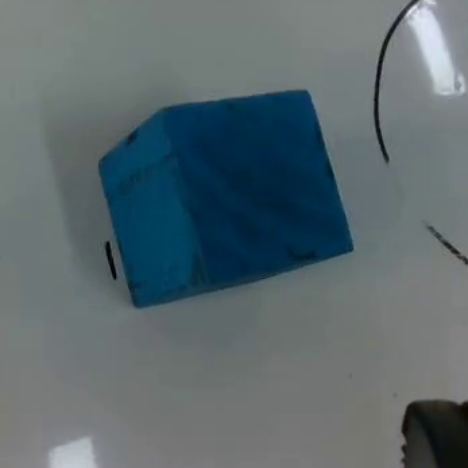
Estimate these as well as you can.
When you look at this photo, can you tell me which of the two, the circle or the blue cube, is positioned farther away from the camera that took it? Use a full sentence.

Of the circle and the blue cube, the more remote from the camera is the circle.

Hey, how wide's the blue cube in centimetres? Roughly is fine. Use a full sentence.

The real width of the blue cube is roughly 7 centimeters.

Between the circle at pixel x=452, y=139 and the blue cube at pixel x=225, y=196, how far is it in centimetres? Roughly is fine. Use a full sentence.

The blue cube and the circle are 15 centimeters apart.

